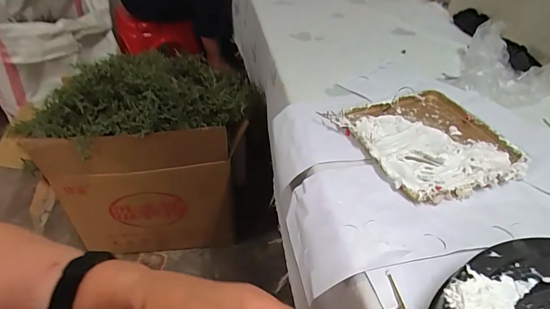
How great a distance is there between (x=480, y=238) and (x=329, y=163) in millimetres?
187

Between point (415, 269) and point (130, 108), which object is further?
point (130, 108)

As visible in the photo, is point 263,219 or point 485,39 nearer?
point 485,39

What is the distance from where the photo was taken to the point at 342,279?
1.129ft

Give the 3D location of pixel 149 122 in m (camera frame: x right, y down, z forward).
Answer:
(-0.297, -0.075, 0.826)

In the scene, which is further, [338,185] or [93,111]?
[93,111]

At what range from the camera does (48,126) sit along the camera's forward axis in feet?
2.679

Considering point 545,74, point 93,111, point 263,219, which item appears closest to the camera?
point 545,74

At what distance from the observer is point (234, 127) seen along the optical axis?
92.6 cm

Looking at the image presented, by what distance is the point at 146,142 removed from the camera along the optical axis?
2.766 feet

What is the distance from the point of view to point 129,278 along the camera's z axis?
0.796 feet

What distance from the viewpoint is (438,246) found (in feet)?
1.184

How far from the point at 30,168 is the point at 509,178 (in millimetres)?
995

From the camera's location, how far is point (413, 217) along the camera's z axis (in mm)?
394

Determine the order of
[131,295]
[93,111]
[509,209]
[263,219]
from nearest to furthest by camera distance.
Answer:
[131,295] → [509,209] → [93,111] → [263,219]

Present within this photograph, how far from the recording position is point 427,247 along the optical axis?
0.359 meters

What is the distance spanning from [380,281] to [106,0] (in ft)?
3.777

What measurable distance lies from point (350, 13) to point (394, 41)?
0.206 metres

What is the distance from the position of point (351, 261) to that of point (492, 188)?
21.6cm

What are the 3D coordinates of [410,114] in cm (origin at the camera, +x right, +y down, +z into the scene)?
(21.3, -6.4, 54.9)

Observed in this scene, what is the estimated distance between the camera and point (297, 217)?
0.429 metres

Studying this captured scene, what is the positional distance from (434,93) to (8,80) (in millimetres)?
1033

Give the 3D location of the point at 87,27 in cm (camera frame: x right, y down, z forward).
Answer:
(-52.2, -35.3, 97.5)
